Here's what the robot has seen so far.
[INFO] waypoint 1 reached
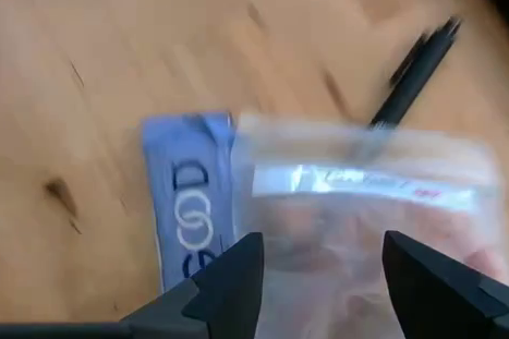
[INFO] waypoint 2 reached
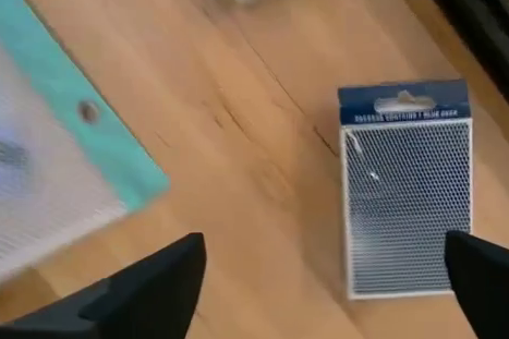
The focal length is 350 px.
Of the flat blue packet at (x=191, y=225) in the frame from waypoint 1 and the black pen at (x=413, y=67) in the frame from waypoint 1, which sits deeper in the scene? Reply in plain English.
Depth comparison of the flat blue packet at (x=191, y=225) in the frame from waypoint 1 and the black pen at (x=413, y=67) in the frame from waypoint 1: the farther is the black pen.
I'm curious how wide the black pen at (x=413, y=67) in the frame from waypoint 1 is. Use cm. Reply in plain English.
To fit around the black pen at (x=413, y=67) in the frame from waypoint 1, the fingers should spread 1.3 centimetres.
